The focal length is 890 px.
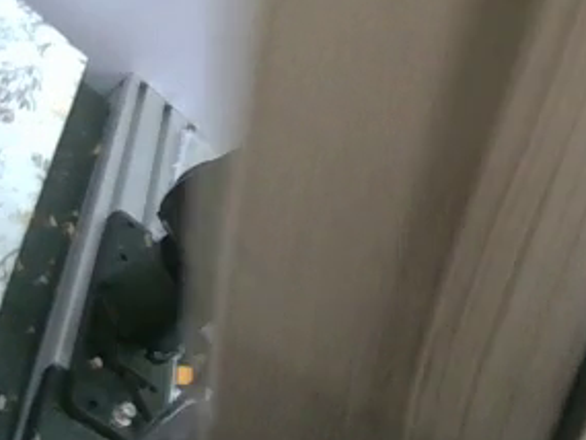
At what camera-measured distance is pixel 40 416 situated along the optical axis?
1.606 ft

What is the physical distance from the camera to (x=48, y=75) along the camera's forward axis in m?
0.726

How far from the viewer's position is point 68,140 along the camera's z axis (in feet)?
2.325

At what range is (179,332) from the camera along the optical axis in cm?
56.9

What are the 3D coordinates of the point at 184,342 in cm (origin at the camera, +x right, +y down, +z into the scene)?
(-7.0, 8.0, 57.5)

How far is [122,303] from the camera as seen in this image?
569 millimetres

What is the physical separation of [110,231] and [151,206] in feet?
0.279

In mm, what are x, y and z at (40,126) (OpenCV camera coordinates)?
(-186, -68, 671)

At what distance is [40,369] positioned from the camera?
52.0 centimetres

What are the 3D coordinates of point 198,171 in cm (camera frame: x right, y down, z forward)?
(-5.5, -2.7, 53.2)

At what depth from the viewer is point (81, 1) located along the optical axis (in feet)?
2.631

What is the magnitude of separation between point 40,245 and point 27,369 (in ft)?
0.343

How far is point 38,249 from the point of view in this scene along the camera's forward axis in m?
0.590

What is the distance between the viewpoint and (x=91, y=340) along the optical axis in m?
0.550

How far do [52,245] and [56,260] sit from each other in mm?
11
